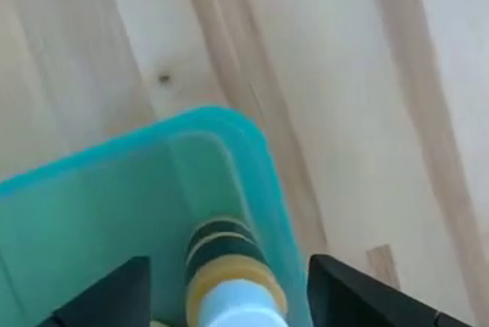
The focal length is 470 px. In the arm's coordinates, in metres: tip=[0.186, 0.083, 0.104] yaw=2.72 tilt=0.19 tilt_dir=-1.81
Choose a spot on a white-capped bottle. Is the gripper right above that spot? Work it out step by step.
White-capped bottle: at (233, 321)
Going straight down, the gripper lands at: (227, 197)
Offset right in the picture ≈ -0.001 m
Offset up in the picture ≈ -0.018 m
Picture right, in the arm's axes = (cos(yaw), sin(yaw)) = (cos(2.72), sin(2.72)) = (-0.912, 0.409)
Picture up, in the arm's axes = (-sin(yaw), cos(yaw)) = (-0.409, -0.912)
Move = offset right × picture right + offset up × picture up = -0.001 × (-0.912, 0.409) + (-0.018) × (-0.409, -0.912) = (0.008, 0.016) m
New position = tip + move = (0.186, 0.083) + (0.008, 0.016) = (0.194, 0.099) m
Length of the move = √(0.008² + 0.016²) = 0.018 m
Lined up (within 0.02 m)? 0.018 < 0.02, so yes
